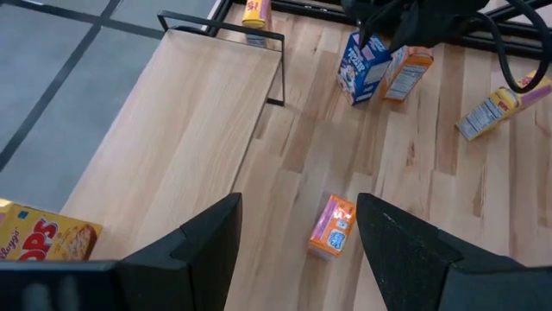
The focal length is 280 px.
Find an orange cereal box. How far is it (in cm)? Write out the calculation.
Location: (336, 221)
Endpoints: (318, 221), (348, 235)
Span in the image = sqrt((348 - 318)**2 + (235 - 221)**2) = 33 px
Physical span ~ 4.0 cm
Depth = focal length * physical span / span in the image = 280 * 4.0 / 33 = 33.9 cm
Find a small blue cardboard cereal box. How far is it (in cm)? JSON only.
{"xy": [365, 63], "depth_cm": 45.4}
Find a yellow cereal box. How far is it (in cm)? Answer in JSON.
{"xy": [43, 236], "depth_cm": 25.9}
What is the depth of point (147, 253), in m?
0.06
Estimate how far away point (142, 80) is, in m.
0.41
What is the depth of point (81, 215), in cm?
34.3
